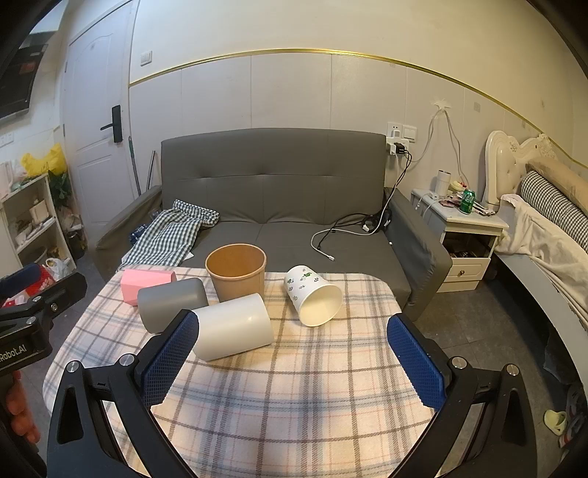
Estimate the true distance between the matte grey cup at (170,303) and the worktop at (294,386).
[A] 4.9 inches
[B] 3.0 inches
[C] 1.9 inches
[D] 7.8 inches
D
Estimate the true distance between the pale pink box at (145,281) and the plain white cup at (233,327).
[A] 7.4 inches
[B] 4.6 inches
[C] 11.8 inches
A
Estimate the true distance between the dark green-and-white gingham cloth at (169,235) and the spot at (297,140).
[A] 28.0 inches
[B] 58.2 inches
A
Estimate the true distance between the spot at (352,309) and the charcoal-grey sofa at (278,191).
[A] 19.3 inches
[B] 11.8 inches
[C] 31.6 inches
C
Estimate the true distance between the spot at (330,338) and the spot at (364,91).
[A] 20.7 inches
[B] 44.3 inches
B
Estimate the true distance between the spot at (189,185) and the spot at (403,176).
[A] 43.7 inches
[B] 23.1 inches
A
